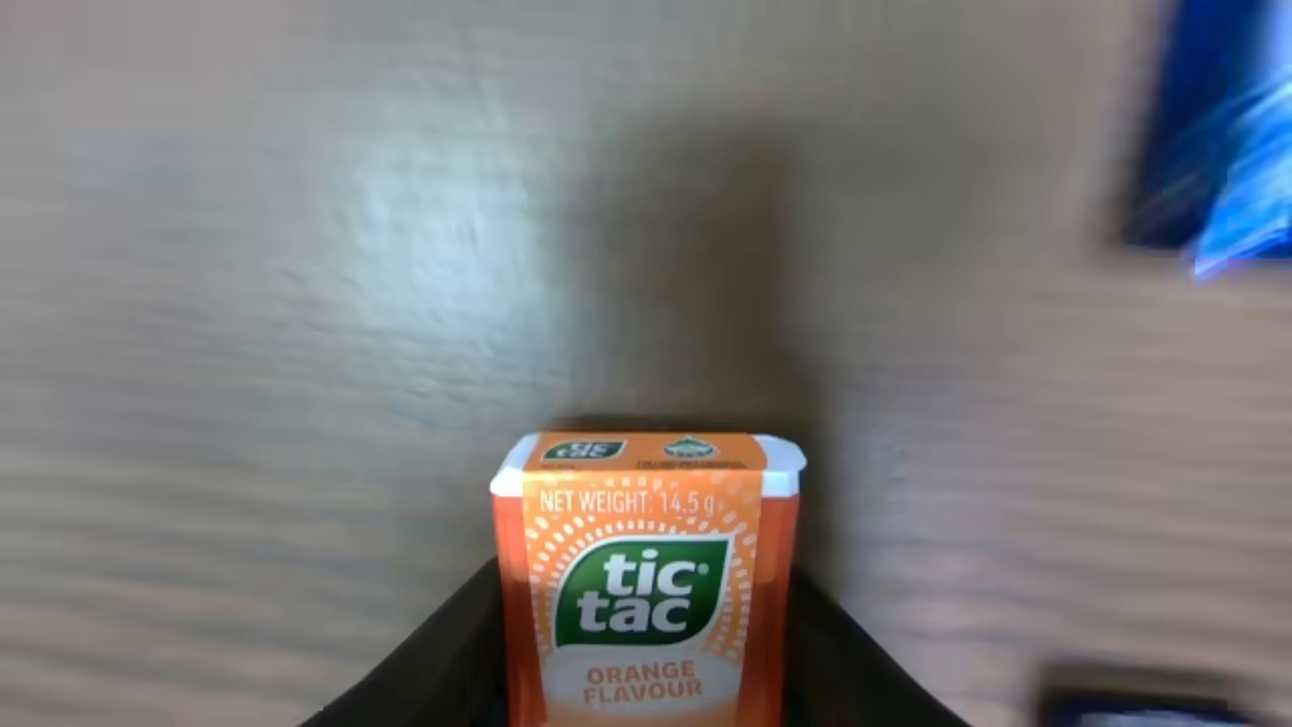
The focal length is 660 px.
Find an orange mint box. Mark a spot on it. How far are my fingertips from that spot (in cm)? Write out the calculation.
Where the fingertips would meet: at (633, 607), depth ~ 9.6 cm
Orange mint box: at (642, 517), depth ~ 7.7 cm
Forward = object depth - fingertip depth = 7.7 - 9.6 = -1.9 cm
Right of the fingertips ~ 0.1 cm
Down from the fingertips ~ -1.8 cm
Straight-line distance = sqrt(forward**2 + right**2 + down**2) = sqrt((-1.9)**2 + 0.1**2 + (-1.8)**2) = 2.6 cm
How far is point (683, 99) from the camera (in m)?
0.105
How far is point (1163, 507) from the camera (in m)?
0.115
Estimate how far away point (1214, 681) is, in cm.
11.9
